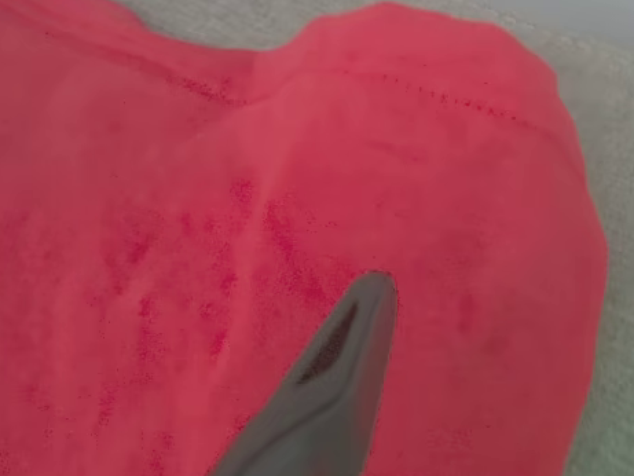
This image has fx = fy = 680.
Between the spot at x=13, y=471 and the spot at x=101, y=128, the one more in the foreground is the spot at x=13, y=471.
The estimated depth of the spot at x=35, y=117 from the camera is 9.4 in.
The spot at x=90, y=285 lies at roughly 8.1 in from the camera.
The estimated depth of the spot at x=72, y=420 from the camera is 7.4 in.
